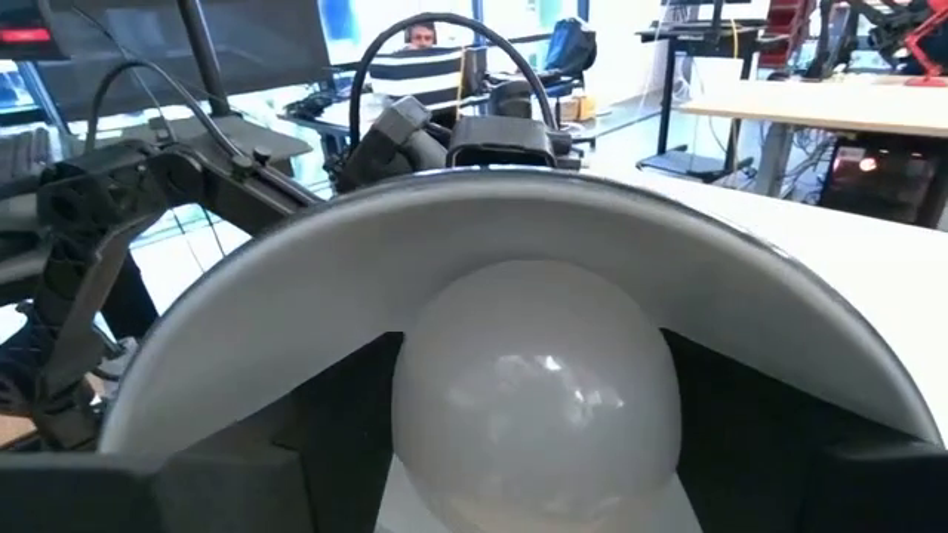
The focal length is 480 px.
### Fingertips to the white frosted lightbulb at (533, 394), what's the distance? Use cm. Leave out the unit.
2.8

